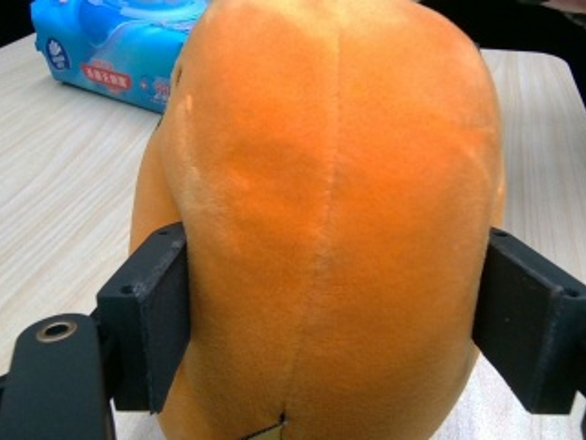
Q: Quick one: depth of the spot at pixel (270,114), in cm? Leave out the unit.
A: 6.6
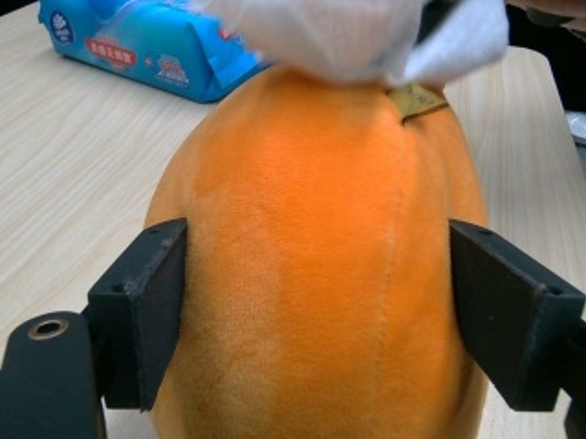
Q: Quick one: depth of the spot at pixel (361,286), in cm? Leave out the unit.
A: 7.4
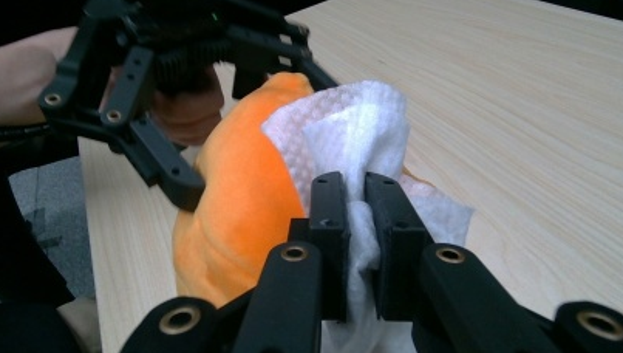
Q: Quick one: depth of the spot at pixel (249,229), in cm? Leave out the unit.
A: 10.6
